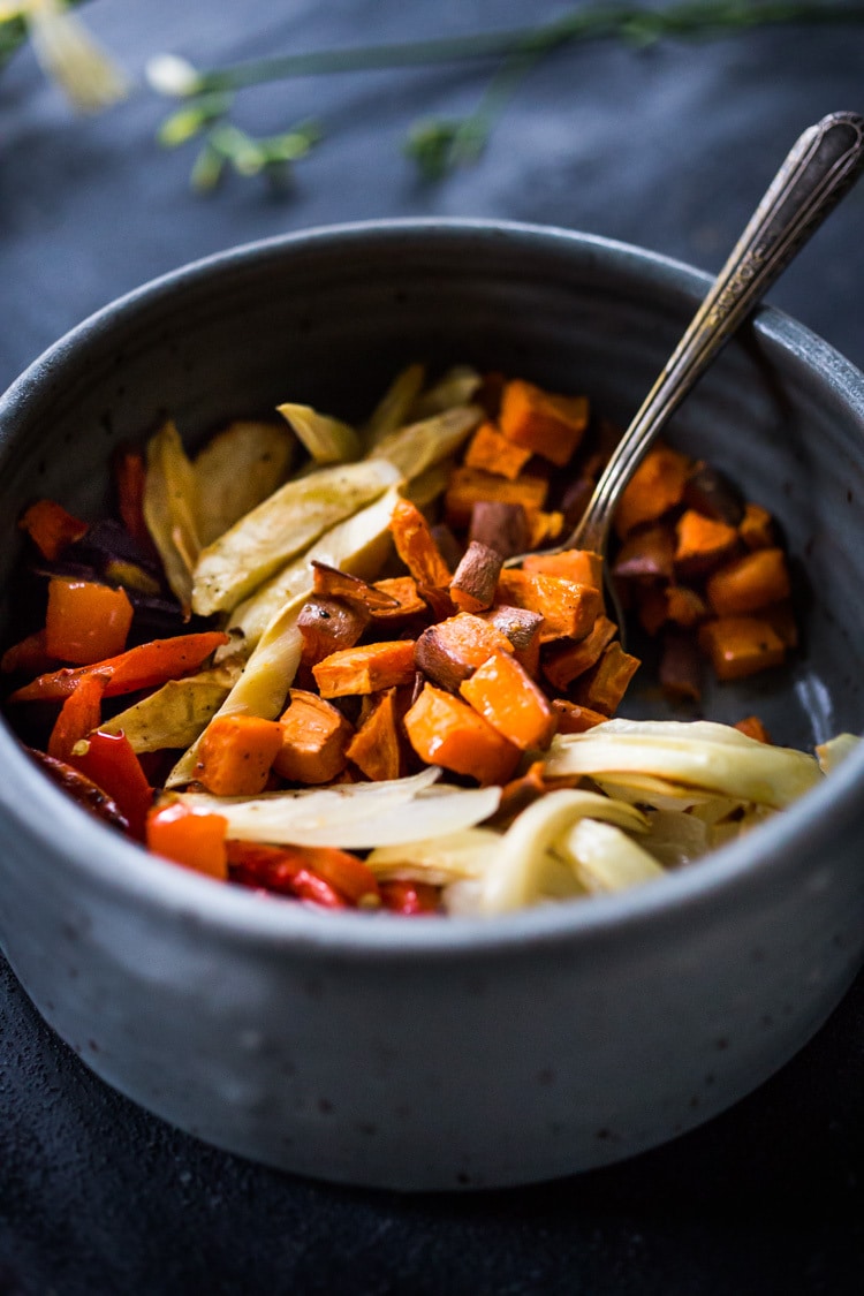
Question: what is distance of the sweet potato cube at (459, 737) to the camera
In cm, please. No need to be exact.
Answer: 38 cm

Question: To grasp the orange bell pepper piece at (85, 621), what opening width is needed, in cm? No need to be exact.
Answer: 2 cm

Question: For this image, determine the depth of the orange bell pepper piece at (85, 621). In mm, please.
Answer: 414 mm

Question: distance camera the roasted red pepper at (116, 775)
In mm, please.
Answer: 391 mm

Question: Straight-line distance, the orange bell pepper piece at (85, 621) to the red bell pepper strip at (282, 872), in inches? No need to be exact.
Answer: 3 in

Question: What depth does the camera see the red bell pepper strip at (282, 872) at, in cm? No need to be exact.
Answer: 37 cm

